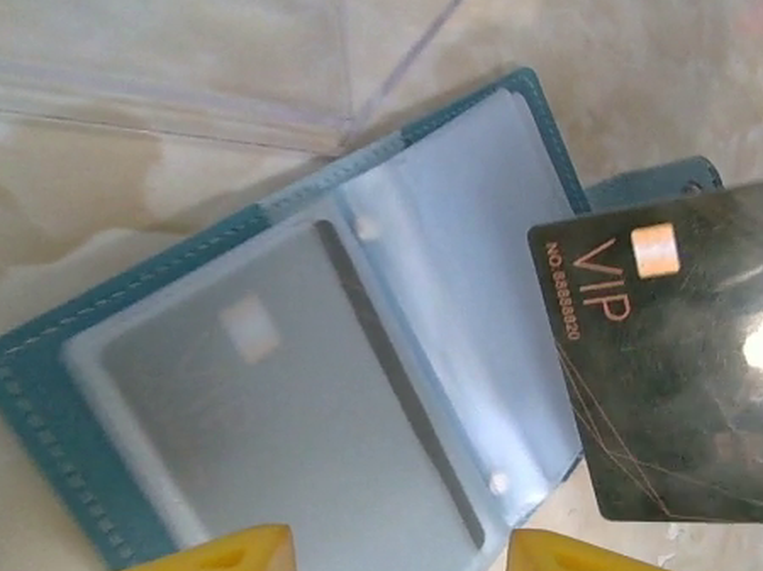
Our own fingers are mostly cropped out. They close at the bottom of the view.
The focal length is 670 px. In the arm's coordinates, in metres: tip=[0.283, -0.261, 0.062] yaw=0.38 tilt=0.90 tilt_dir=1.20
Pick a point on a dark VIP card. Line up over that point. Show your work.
Dark VIP card: at (680, 353)
Where the gripper would land: (262, 526)
Error right in the picture ~ 0.081 m
Error up in the picture ~ 0.036 m
Picture right, in the arm's axes = (cos(yaw), sin(yaw)) = (cos(0.38), sin(0.38)) = (0.929, 0.371)
Picture up, in the arm's axes = (-sin(yaw), cos(yaw)) = (-0.371, 0.929)
Move = error right * picture right + error up * picture up = 0.081 * (0.929, 0.371) + 0.036 * (-0.371, 0.929) = (0.062, 0.063) m
Goal = tip + move = (0.283, -0.261) + (0.062, 0.063) = (0.345, -0.198) m
Distance to move = sqrt(0.062**2 + 0.063**2) = 0.088 m
Lined up before the move (within 0.02 m)? 0.088 >= 0.02, so no
